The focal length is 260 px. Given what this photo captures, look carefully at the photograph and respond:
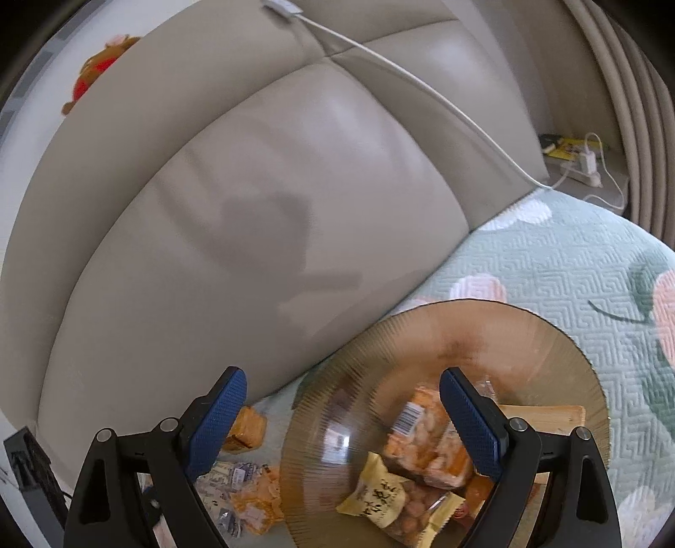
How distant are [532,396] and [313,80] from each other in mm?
410

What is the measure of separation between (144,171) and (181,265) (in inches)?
5.29

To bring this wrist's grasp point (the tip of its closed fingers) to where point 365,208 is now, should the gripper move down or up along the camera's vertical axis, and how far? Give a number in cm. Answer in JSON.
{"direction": "up", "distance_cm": 13.3}

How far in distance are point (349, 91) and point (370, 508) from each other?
430mm

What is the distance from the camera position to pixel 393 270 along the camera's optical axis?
335 mm

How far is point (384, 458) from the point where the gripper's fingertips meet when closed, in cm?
12.7

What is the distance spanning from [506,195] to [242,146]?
0.370 m

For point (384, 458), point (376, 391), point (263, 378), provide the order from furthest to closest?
point (263, 378)
point (376, 391)
point (384, 458)

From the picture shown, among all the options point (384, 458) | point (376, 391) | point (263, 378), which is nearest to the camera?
point (384, 458)

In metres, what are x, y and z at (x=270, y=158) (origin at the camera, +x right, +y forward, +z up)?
(-0.078, 0.267, 0.149)

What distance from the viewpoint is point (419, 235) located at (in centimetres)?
32.9

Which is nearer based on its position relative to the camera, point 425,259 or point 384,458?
point 384,458

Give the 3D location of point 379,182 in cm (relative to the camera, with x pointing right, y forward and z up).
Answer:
(5.1, 30.0, 13.0)

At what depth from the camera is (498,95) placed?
255 mm

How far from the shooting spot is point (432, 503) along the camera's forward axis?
0.130 meters

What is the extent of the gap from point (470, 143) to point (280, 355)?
39.2 centimetres

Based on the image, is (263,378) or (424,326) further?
(263,378)

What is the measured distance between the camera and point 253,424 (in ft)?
1.043

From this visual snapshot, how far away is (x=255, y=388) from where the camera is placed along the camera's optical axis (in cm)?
36.1

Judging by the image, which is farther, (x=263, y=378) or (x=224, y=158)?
(x=263, y=378)

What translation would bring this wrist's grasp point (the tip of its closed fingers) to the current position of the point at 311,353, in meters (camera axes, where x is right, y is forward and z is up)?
(-0.038, 0.227, -0.054)

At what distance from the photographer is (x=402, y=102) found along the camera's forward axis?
0.875ft

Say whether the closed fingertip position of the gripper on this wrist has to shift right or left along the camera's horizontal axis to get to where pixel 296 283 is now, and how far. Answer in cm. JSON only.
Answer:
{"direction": "left", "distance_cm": 5.1}

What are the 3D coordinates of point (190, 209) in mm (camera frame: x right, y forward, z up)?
(-171, 260, 92)

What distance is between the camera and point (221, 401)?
0.273 ft

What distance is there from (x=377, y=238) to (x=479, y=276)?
0.482 feet

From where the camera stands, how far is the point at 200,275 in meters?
0.287
